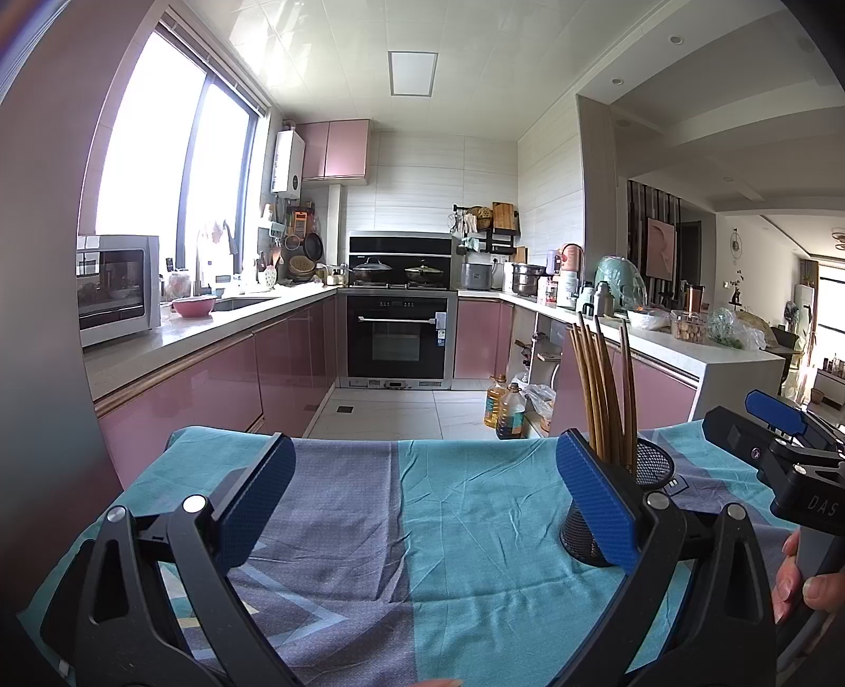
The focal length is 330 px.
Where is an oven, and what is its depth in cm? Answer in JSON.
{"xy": [397, 337], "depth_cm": 246.1}
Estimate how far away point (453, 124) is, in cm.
240.8
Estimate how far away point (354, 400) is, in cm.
229.9
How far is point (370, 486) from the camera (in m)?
0.33
